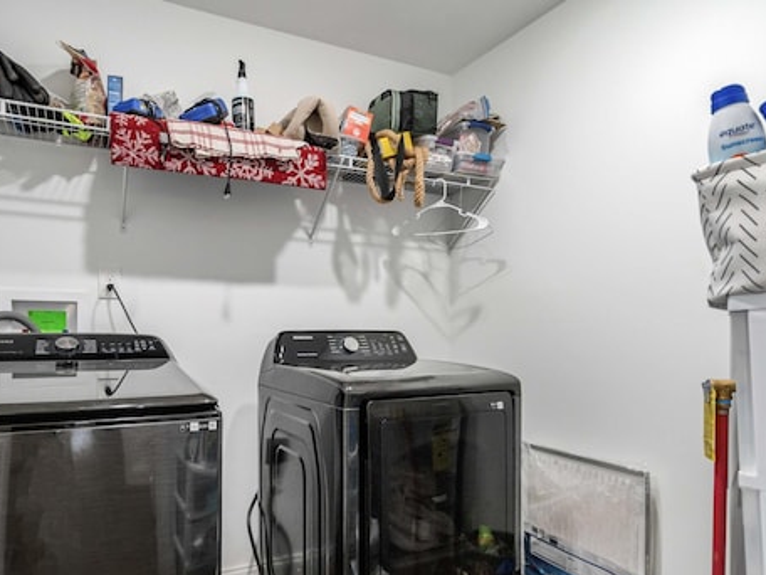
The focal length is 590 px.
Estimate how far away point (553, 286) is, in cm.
180.4
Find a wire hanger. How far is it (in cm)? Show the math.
Location: (447, 205)
Edges: (420, 209), (489, 226)
Span in pixels = √((489 - 420)² + (226 - 209)²) = 71 px
Actual span ≈ 25.4 cm
Distance = focal length · actual span / span in pixels = 590 · 25.4 / 71 = 211.1 cm
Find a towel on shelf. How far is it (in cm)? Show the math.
Location: (230, 142)
Edges: (168, 133), (299, 152)
Span in pixels = √((299 - 168)² + (152 - 133)²) = 132 px
Actual span ≈ 35.4 cm
Distance = focal length · actual span / span in pixels = 590 · 35.4 / 132 = 158.2 cm
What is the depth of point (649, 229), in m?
1.55
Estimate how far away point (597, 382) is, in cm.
168.1
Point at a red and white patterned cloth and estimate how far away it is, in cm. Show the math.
Location: (215, 152)
Edges: (111, 135), (326, 168)
Span in pixels = √((326 - 111)² + (168 - 135)²) = 218 px
Actual span ≈ 58.2 cm
Distance = focal length · actual span / span in pixels = 590 · 58.2 / 218 = 157.5 cm
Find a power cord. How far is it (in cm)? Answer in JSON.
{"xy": [257, 564], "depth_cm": 185.1}
